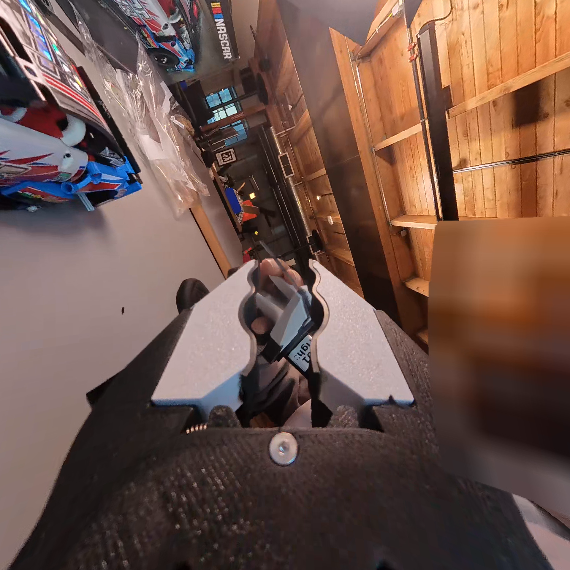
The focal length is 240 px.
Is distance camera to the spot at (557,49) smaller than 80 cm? No
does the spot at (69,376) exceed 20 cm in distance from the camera No
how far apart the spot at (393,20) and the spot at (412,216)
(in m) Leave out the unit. 2.437
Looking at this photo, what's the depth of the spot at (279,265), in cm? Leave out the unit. 22.3
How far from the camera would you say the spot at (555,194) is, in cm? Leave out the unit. 211.1
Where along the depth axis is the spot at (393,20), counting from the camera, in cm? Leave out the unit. 276.6
